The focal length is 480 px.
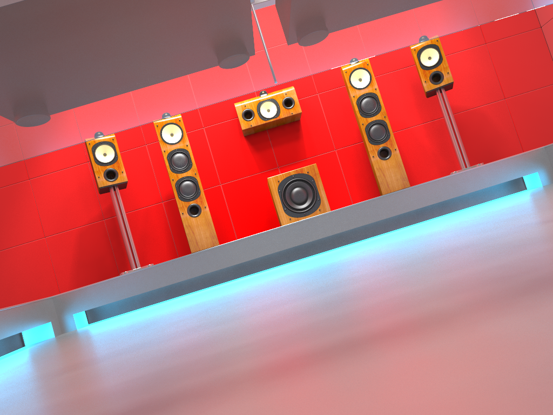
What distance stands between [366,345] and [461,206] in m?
2.99

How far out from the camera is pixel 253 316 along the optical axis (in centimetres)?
123

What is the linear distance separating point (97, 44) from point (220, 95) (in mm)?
357

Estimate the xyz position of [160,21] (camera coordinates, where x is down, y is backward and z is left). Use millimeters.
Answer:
(-235, -606, 147)

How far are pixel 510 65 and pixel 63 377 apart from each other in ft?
13.6

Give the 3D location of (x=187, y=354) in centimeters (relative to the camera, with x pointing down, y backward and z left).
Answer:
(30, -98, 18)

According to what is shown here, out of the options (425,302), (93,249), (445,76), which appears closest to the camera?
(425,302)

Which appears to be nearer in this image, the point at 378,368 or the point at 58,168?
the point at 378,368

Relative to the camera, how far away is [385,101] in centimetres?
403

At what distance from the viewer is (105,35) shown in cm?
60

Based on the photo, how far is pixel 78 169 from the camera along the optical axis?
3.97m

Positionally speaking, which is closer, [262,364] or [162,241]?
[262,364]

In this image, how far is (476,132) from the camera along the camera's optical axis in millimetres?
4018

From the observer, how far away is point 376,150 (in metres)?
3.47

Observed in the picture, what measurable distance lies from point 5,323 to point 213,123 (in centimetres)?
217

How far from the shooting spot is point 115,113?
873mm

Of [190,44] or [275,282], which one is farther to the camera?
[275,282]

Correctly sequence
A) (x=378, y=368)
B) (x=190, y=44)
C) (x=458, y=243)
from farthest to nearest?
(x=458, y=243), (x=190, y=44), (x=378, y=368)

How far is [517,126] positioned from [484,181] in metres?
1.17

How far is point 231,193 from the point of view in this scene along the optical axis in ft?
13.0

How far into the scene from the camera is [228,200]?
396 cm

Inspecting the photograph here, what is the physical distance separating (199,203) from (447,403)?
3.10 m

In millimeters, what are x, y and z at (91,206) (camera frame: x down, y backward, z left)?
(-11, -3943, 1523)
